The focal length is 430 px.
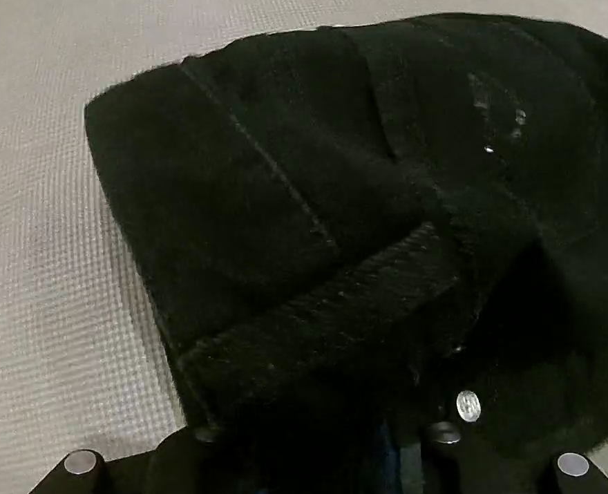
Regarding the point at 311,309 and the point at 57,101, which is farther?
the point at 57,101

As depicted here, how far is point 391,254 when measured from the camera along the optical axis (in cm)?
10.1

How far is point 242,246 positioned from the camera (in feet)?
0.336

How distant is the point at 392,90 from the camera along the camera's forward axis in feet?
0.416

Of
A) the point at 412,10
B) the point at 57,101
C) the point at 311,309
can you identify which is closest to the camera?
the point at 311,309

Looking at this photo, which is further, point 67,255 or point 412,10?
point 412,10

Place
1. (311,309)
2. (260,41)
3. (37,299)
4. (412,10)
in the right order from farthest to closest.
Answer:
(412,10) → (37,299) → (260,41) → (311,309)

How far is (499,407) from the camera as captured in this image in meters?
0.136

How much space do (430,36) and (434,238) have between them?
0.088m

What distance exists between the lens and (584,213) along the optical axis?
157mm

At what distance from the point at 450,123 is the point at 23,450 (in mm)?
206

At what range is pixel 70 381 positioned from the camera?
147mm

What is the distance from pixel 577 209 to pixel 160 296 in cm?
16.5

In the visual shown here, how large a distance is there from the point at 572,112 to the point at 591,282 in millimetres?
73

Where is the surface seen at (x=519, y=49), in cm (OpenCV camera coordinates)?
(9.3, -8.6, 15.3)

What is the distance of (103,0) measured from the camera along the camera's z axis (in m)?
0.234

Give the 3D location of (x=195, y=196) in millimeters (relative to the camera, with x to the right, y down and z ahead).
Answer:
(-28, -13, 106)

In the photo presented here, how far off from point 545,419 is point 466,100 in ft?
0.401

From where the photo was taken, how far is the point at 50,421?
139 mm

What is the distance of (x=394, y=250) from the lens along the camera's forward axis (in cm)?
10.1

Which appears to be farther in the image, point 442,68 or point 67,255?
point 67,255

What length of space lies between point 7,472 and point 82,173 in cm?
14.1

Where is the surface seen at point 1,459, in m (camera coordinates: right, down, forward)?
(-0.129, 0.090, 0.130)
